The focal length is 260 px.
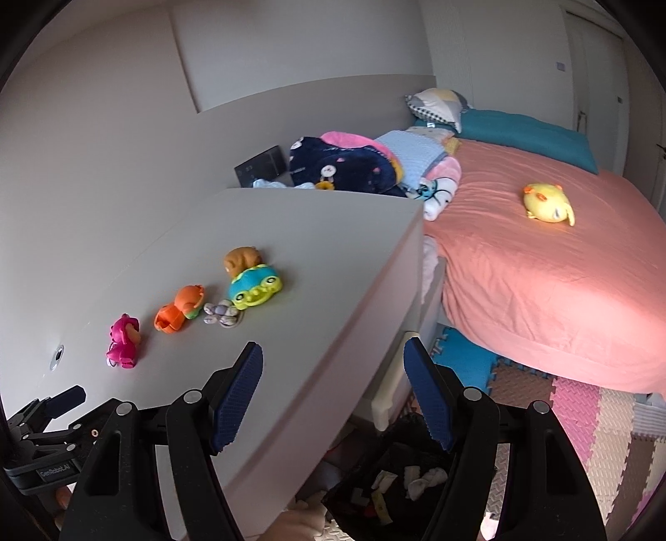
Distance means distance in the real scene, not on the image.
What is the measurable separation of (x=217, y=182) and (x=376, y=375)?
0.590 metres

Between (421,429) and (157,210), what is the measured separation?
849mm

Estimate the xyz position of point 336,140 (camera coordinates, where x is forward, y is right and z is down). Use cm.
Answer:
(64.7, 1.0, -39.3)

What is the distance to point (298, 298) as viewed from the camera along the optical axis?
0.832 ft

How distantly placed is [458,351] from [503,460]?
48.5cm

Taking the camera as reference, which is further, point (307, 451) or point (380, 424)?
point (380, 424)

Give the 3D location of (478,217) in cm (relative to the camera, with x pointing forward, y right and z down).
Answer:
(73.8, 48.3, -21.1)

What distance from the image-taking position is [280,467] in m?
0.185

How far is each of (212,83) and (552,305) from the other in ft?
3.617

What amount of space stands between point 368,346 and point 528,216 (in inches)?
33.04

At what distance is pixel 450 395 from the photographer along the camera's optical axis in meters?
0.073

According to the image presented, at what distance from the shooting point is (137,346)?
246mm

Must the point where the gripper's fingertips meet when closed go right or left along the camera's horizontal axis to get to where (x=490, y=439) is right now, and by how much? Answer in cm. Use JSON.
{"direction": "right", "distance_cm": 4.3}

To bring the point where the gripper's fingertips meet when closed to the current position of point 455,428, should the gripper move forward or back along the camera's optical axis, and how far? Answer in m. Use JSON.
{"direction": "back", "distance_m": 0.067}

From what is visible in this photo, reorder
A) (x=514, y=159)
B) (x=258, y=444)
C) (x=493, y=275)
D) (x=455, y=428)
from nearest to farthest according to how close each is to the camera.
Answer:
(x=455, y=428)
(x=258, y=444)
(x=493, y=275)
(x=514, y=159)

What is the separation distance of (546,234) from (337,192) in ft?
2.376

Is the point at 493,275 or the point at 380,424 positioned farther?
the point at 493,275

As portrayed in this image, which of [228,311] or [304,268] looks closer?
[228,311]

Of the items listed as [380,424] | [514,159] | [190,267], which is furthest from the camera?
[514,159]

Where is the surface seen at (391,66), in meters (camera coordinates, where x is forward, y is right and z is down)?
(1.127, 0.356, -1.305)

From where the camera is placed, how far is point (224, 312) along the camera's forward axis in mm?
243

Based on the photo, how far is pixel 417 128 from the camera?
136.6 cm

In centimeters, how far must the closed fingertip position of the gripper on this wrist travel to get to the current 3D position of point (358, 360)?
15.0

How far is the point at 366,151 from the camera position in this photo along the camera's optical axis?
583 millimetres

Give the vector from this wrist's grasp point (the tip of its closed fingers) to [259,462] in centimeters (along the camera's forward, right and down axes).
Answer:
(2.5, -5.8, 10.3)

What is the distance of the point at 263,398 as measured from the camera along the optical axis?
181 millimetres

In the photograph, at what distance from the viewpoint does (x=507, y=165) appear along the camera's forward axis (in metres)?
1.020
